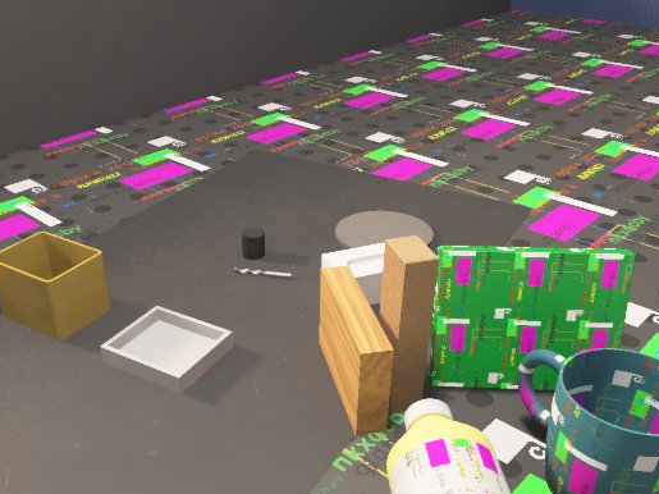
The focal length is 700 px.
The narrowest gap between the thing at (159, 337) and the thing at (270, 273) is 10.2 cm.
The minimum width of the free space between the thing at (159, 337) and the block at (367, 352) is 7.1 cm.
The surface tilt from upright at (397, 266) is 1°.
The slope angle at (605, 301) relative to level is 75°.
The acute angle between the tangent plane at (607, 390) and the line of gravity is 3°.
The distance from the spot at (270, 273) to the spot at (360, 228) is 13.3 cm.
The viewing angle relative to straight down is 62°.
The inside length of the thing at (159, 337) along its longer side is 7.1 cm.
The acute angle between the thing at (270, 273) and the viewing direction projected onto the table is 81°.
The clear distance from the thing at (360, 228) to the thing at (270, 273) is 8.1 cm.
